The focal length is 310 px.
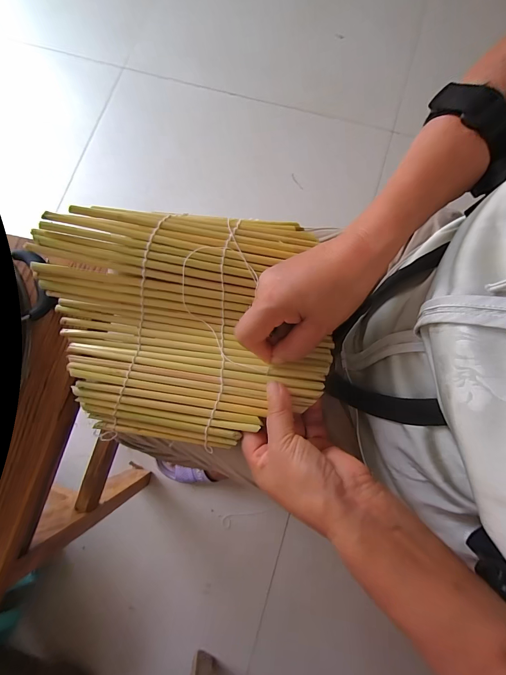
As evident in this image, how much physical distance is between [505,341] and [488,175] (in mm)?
144

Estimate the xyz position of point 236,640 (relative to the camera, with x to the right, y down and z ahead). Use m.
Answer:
(-0.036, 0.636, 0.656)

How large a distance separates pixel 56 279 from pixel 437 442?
36.3 cm

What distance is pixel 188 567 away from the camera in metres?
0.690

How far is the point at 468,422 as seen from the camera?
0.591ft

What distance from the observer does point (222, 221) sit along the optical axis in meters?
0.313

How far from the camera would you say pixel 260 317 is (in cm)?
23.1

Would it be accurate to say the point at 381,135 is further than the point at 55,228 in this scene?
Yes

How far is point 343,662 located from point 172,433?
0.738 metres

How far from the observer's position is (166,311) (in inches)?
12.15

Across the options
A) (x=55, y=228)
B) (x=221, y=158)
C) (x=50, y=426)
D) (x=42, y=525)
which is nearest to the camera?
(x=55, y=228)

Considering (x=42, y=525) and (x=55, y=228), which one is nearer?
(x=55, y=228)

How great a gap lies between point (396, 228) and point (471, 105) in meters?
0.104

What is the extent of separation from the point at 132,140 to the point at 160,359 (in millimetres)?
862

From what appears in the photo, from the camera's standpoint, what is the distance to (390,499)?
21.5 centimetres

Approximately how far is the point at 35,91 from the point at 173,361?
139.9 centimetres

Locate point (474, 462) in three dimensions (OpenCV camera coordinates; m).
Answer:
(0.125, 0.070, 0.177)

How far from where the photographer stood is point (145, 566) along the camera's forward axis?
2.244 feet

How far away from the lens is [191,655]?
0.648 metres

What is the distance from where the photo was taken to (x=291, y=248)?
0.992 feet

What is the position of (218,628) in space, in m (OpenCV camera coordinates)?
(-0.072, 0.612, 0.658)

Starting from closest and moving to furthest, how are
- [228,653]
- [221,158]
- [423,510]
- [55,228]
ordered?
[423,510]
[55,228]
[228,653]
[221,158]

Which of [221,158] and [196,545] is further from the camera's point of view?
[221,158]
